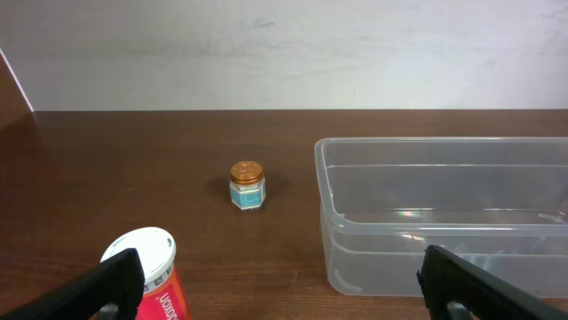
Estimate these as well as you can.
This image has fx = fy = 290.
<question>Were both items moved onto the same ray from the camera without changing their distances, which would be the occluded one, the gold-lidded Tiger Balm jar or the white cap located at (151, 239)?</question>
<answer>The gold-lidded Tiger Balm jar.</answer>
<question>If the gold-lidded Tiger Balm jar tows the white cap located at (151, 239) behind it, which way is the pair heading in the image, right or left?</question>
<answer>Right.</answer>
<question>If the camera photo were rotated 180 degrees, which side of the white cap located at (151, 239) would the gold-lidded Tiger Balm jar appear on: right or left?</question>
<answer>Left.</answer>
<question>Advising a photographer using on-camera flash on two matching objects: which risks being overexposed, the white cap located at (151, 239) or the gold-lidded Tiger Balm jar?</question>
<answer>The white cap.</answer>
